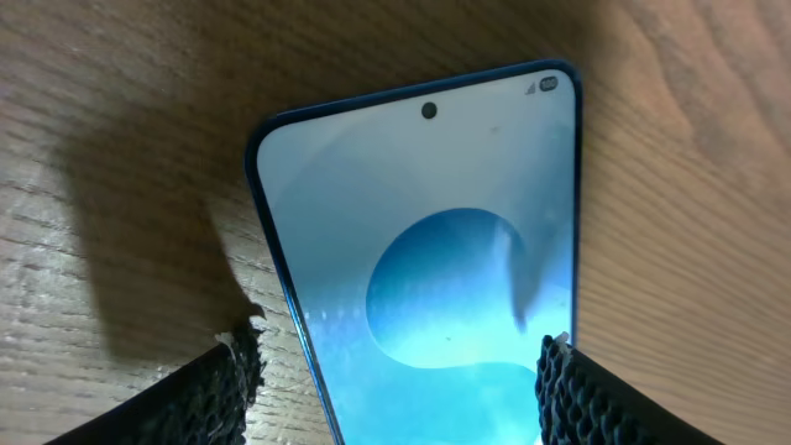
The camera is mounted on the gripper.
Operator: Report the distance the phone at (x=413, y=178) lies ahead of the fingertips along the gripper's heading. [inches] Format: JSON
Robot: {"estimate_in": 0.4}
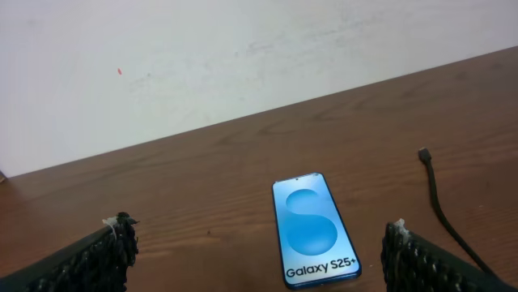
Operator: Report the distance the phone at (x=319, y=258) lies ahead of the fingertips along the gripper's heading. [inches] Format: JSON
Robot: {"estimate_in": 4.5}
